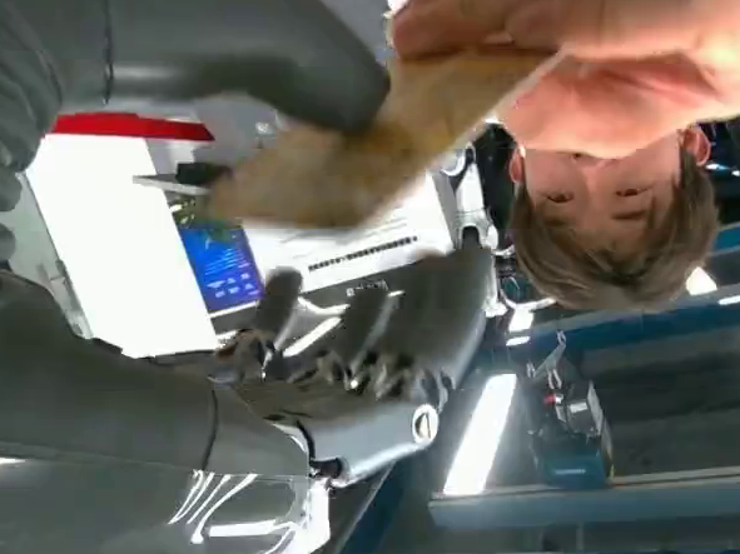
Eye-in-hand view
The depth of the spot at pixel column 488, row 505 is 88 inches.
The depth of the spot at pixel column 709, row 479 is 79 inches.
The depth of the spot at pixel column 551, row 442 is 80 inches.
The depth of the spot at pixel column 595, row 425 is 77 inches.
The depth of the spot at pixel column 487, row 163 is 73 inches.
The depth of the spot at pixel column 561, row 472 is 77 inches.
